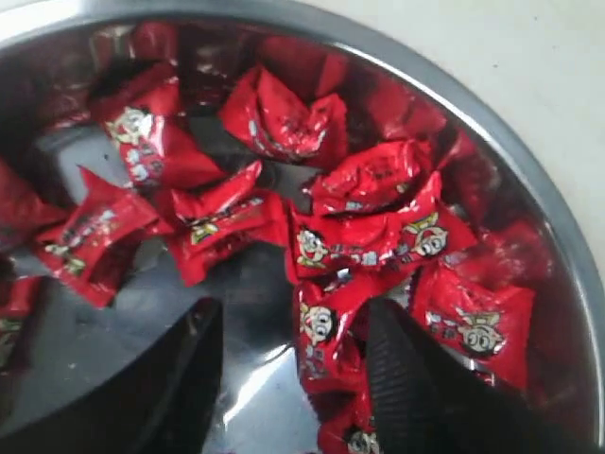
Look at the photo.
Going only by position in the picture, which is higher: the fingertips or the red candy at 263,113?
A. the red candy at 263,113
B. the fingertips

A

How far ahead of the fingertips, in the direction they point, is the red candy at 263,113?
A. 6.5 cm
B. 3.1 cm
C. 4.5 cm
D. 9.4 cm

B

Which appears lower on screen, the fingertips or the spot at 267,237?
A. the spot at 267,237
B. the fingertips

B

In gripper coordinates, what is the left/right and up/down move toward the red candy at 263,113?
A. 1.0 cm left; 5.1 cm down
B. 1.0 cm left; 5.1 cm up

B

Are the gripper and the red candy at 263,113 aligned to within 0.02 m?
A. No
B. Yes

A

